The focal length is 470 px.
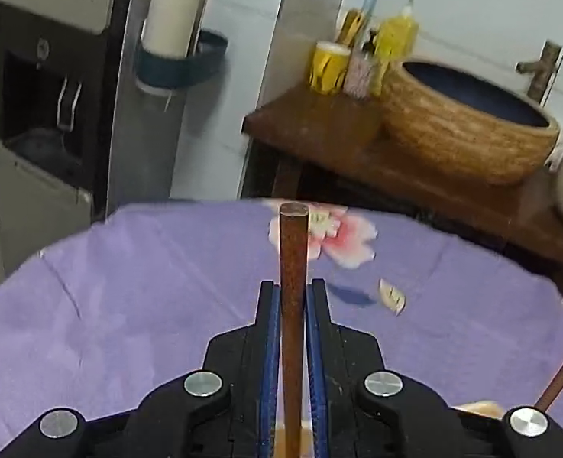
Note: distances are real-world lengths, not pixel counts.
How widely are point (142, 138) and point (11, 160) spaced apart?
0.30 m

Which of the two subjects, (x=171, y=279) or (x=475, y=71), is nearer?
(x=171, y=279)

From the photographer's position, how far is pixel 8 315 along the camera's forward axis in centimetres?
37.0

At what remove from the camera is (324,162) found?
84.5cm

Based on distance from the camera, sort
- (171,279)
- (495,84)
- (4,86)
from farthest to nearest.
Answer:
(495,84), (4,86), (171,279)

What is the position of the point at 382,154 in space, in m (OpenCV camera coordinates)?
(0.190, -0.139, 0.860)

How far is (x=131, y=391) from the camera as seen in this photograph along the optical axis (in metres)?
0.35

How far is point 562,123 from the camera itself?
1.04m

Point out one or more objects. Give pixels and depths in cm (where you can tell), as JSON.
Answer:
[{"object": "dark brown chopstick", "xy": [291, 346]}, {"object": "purple flowered tablecloth", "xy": [113, 315], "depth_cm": 40.8}]

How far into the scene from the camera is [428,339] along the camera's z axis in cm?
48.3

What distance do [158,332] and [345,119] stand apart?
692 mm

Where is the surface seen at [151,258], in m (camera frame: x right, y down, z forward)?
(-0.135, 0.032, 0.476)

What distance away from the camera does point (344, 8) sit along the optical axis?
3.675 ft

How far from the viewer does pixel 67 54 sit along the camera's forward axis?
68.8 cm

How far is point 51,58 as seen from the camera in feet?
2.31

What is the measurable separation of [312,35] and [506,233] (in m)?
0.62

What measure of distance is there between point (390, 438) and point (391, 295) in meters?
0.47

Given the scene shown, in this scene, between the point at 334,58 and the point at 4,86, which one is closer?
the point at 4,86
